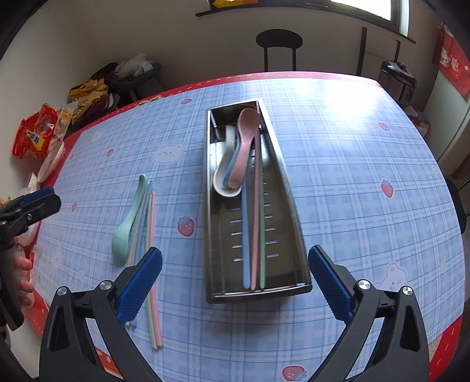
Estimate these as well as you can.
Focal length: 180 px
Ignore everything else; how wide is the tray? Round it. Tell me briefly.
For the tray, the width is 9 centimetres.
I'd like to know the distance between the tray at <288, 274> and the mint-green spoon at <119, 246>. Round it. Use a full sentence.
The real-world distance between the tray at <288, 274> and the mint-green spoon at <119, 246> is approximately 23 centimetres.
